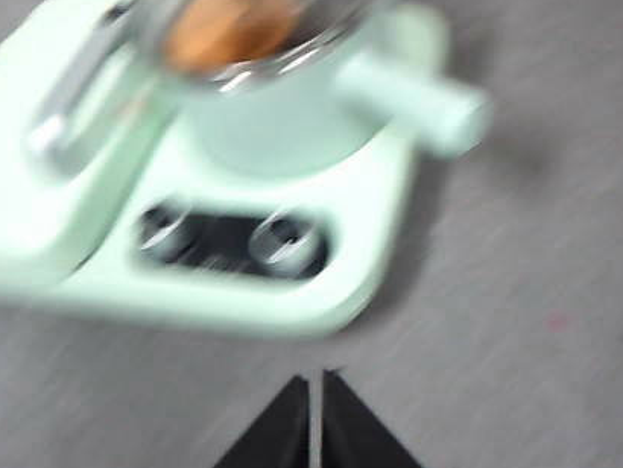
how far apart the spot at pixel (485, 426) and the steamer at pixel (271, 116)
20.7 centimetres
From the orange-brown potato at pixel (231, 28), how far is the spot at pixel (482, 78)?
20.9 centimetres
How far into the scene is the orange-brown potato at pixel (231, 28), counting from the camera?
41.3 centimetres
Compute the depth of the steamer at pixel (271, 116) in camera coordinates.
39.0 centimetres
What's the z-distance of the spot at pixel (234, 135) from the camera?
40.5 centimetres
Measured from the camera, is the spot at pixel (482, 78) farther than the spot at pixel (216, 407)?
yes
